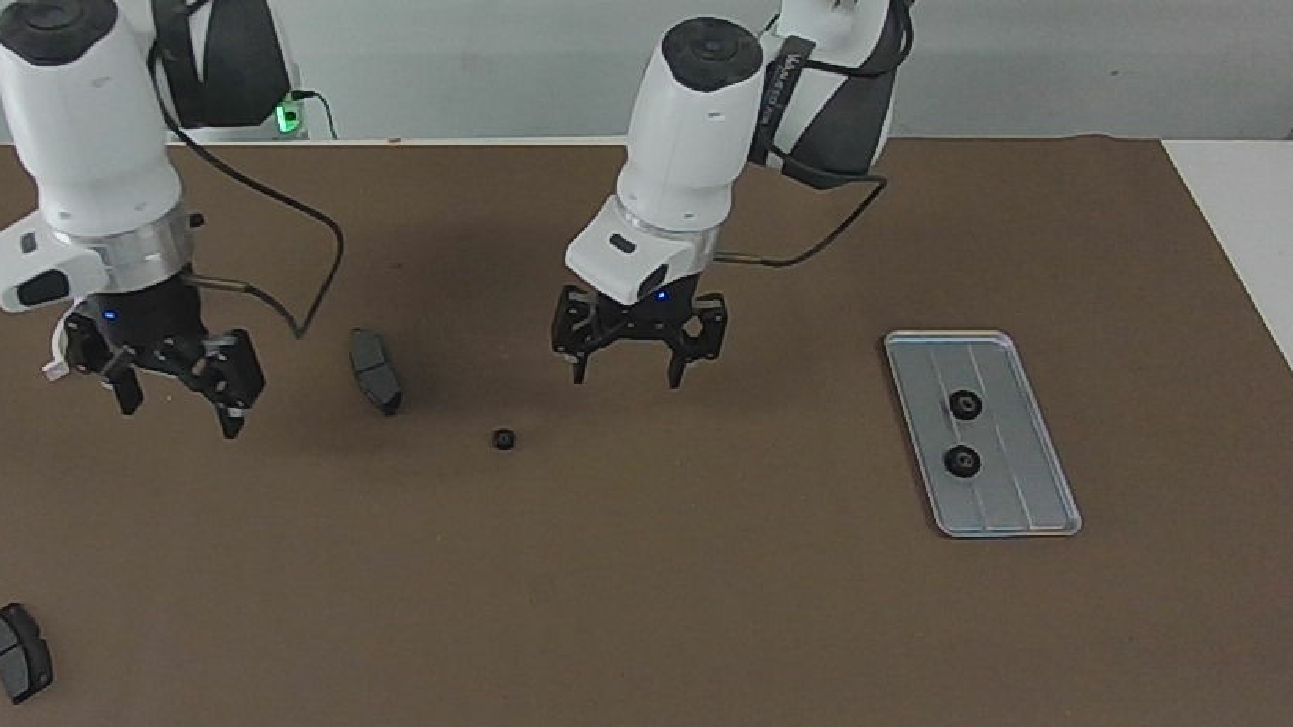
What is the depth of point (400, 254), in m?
1.136
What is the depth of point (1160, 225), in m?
1.182
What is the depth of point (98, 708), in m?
0.828
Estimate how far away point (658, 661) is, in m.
0.860
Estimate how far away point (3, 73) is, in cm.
54.9
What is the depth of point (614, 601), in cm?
89.4
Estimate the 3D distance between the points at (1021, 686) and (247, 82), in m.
0.816
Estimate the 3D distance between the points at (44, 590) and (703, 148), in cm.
70.9
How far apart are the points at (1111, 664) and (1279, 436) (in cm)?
35.7
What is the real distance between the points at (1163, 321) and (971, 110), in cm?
112.6
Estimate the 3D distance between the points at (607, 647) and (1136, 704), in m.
0.467
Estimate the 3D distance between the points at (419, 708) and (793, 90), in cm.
59.2
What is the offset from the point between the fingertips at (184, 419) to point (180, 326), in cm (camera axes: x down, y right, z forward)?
-7.5, 3.2, -10.0
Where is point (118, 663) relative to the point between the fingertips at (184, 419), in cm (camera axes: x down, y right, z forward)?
22.2, -8.2, 6.8
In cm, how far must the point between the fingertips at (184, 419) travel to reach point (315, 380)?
25.0
